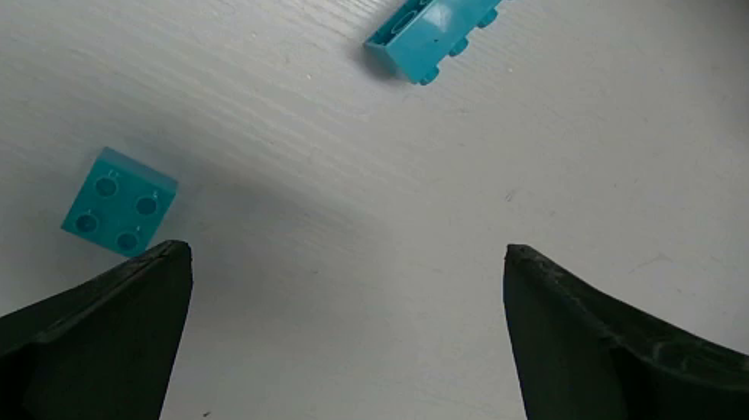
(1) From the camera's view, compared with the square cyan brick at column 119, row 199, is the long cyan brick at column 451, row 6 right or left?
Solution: right
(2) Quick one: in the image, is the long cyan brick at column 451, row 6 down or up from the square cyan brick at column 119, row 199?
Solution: up
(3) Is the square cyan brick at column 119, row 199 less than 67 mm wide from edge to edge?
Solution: yes
